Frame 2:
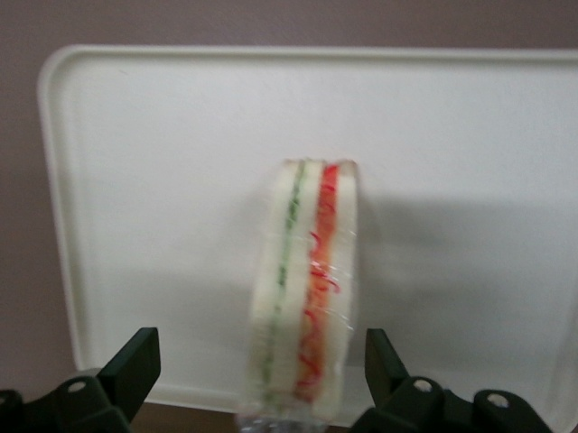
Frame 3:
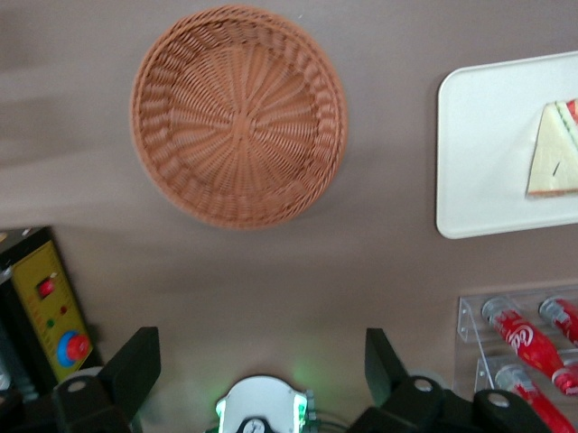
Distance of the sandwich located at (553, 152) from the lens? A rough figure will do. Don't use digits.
Fifty-four centimetres

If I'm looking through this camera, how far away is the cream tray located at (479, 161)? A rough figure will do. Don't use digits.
Fifty-five centimetres

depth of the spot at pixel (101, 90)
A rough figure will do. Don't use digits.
Fifty centimetres

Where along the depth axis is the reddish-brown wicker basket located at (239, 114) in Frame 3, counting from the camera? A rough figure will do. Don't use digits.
Fifty-one centimetres

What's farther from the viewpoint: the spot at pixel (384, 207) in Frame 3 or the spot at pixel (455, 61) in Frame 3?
The spot at pixel (384, 207) in Frame 3

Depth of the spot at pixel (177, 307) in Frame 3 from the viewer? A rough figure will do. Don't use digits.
Sixty-four centimetres

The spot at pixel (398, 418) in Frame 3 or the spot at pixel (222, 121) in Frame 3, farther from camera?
The spot at pixel (222, 121) in Frame 3

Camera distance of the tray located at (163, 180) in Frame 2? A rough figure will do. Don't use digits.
Twenty-five centimetres

